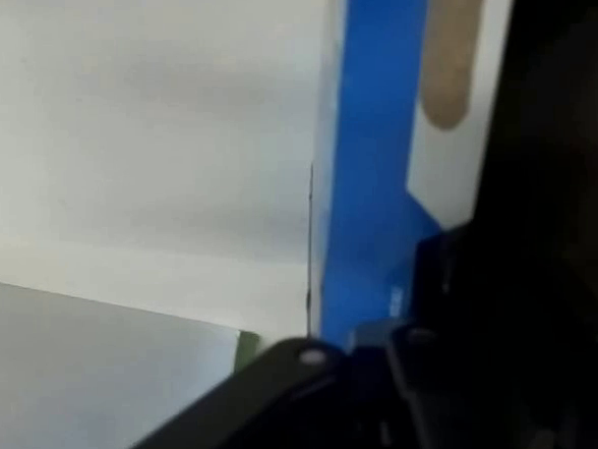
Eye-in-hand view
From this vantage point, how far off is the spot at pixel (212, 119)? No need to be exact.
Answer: 11 in
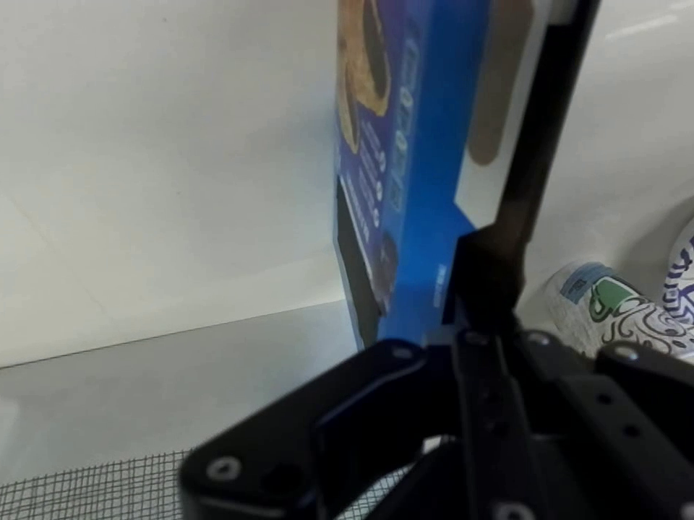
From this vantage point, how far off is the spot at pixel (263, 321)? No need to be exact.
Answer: 14 in
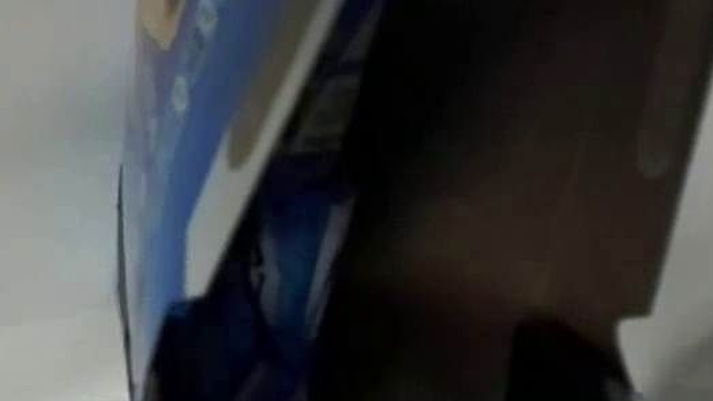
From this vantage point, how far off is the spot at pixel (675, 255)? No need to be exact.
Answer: 16 in
